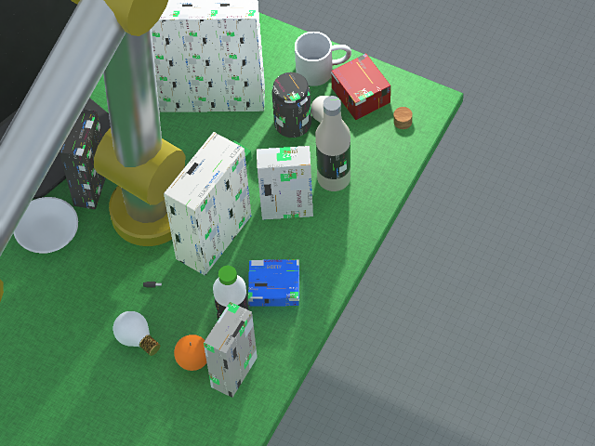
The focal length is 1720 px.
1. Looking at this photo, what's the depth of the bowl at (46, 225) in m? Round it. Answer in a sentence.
Measured from the camera, the bowl at (46, 225) is 3.1m away.
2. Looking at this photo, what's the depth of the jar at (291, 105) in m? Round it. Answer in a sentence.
Measured from the camera, the jar at (291, 105) is 3.0m away.
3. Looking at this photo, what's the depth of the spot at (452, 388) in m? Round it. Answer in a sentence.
Measured from the camera, the spot at (452, 388) is 3.9m away.
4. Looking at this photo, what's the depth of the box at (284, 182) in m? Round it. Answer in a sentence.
Measured from the camera, the box at (284, 182) is 2.9m away.
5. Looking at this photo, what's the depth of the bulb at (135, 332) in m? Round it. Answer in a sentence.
Measured from the camera, the bulb at (135, 332) is 2.9m away.
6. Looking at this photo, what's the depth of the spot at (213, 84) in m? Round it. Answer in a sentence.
Measured from the camera, the spot at (213, 84) is 3.1m away.
